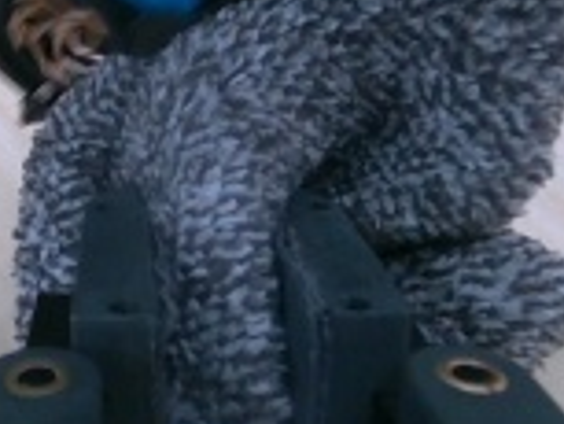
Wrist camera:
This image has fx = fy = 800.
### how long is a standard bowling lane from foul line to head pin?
It's 60 feet, about 18.3 m, from the foul line to the head pin.

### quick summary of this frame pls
A close-up of two dark gripper fingers with fuzzy, mottled grey fabric bunched between and around them, and a bit of brown and blue at the top edge.

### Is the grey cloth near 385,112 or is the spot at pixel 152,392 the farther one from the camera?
The grey cloth near 385,112.

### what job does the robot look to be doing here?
gripping or picking up fabric

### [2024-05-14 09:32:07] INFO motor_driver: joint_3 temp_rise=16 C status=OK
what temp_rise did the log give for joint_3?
The log gives a temp_rise of 16 C for joint_3.

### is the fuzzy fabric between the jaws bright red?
no, it's mottled grey

